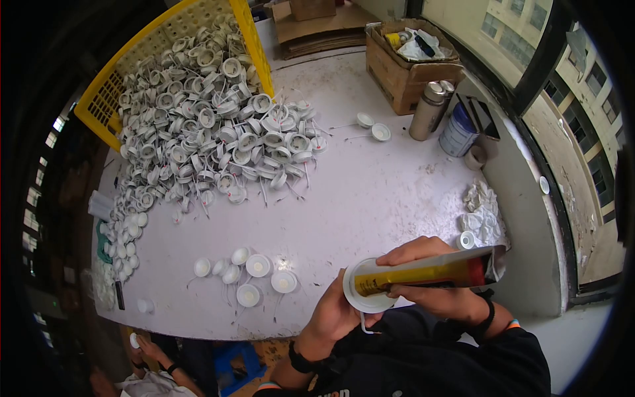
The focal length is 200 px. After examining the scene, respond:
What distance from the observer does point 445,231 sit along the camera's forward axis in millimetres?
582

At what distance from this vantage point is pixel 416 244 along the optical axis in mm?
159

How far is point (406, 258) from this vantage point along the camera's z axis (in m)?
0.16

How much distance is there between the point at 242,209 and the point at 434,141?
0.77m

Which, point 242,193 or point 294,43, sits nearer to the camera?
point 242,193

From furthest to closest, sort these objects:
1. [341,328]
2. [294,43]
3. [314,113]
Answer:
1. [294,43]
2. [314,113]
3. [341,328]

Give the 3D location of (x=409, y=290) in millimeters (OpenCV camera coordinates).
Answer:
(76, 83, 151)

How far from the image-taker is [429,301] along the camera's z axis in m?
0.15

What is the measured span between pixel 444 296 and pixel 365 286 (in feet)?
0.26

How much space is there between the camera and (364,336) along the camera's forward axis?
1.086 feet

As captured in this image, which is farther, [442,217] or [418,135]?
[418,135]

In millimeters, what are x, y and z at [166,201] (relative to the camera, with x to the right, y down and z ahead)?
(-690, 26, 711)

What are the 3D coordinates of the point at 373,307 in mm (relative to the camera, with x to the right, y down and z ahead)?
(59, 129, 204)

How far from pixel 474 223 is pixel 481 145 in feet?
1.06

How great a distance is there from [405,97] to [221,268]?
2.907 ft

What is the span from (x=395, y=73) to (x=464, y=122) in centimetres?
30.0

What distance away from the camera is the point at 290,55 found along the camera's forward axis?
3.226 ft

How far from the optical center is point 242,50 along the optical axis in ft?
1.98

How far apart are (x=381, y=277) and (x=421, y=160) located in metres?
0.64

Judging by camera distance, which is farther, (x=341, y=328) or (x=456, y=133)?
(x=456, y=133)

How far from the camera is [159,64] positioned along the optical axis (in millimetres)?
539

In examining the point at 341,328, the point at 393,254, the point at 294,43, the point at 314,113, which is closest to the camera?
the point at 393,254

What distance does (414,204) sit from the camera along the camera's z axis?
620 mm
